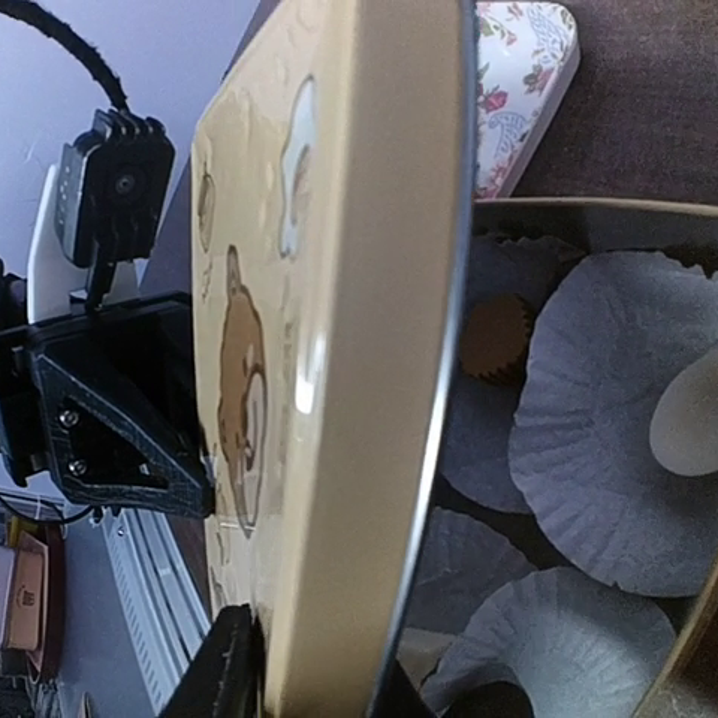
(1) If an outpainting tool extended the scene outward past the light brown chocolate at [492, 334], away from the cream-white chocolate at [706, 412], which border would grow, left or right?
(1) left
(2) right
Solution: (1) left
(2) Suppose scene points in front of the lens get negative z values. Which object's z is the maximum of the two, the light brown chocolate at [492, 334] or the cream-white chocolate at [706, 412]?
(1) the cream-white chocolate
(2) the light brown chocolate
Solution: (1) the cream-white chocolate
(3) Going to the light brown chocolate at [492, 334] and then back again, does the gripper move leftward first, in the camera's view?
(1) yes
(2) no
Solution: (2) no
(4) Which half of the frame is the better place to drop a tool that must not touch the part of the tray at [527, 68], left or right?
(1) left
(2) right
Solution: (1) left
